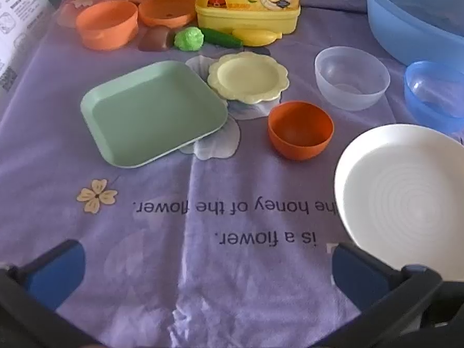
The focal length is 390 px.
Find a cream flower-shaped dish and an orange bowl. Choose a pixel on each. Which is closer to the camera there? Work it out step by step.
Cream flower-shaped dish: pixel (250, 77), depth ≈ 47.0 cm
Orange bowl: pixel (300, 129), depth ≈ 39.2 cm
Compare the depths: 39.2 < 47.0
Closer: orange bowl
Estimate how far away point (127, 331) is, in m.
0.272
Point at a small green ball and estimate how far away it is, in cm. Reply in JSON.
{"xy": [187, 40], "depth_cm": 50.0}
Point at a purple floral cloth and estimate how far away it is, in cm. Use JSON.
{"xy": [210, 244], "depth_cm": 32.3}
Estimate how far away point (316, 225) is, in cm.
33.0
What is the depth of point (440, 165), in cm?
36.6
